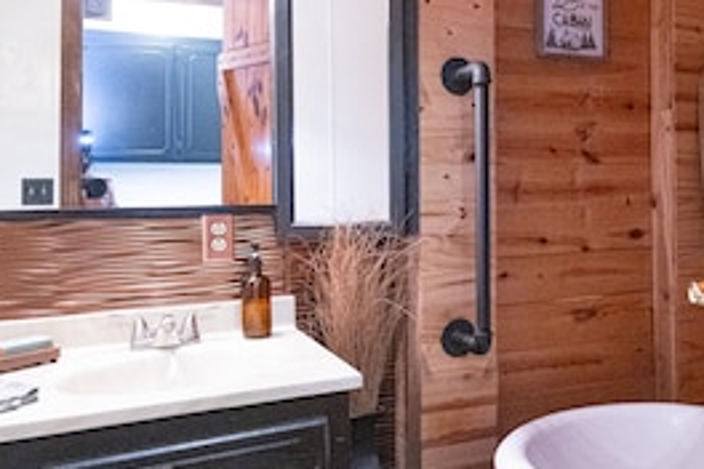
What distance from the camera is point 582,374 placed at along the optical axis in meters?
1.99

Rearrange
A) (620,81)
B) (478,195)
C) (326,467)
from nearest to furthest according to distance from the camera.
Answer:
(326,467) < (478,195) < (620,81)

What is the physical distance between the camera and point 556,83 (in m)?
1.96

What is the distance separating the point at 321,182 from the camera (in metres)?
1.83

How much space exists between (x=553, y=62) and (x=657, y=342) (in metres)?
0.93

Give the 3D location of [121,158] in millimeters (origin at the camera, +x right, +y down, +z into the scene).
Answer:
(-504, -176, 1737)

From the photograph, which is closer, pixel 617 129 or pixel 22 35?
pixel 22 35

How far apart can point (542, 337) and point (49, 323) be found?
1.23m

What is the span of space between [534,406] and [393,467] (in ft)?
1.43

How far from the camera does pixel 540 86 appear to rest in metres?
1.95

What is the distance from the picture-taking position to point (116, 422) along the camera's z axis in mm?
1212

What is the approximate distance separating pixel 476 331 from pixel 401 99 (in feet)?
2.04

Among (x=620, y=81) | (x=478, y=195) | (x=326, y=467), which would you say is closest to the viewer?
(x=326, y=467)

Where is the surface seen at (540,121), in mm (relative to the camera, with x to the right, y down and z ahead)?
(554, -328, 1945)

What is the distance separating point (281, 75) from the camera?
179cm

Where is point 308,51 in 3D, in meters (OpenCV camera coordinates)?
(-0.09, -0.46, 1.82)

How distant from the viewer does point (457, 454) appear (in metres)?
1.83

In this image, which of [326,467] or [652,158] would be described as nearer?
[326,467]

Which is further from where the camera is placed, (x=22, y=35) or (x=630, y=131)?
(x=630, y=131)

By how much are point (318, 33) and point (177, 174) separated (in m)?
0.49

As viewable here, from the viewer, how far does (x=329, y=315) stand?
177cm

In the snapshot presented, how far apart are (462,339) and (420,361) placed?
123mm

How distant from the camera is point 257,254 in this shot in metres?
1.76
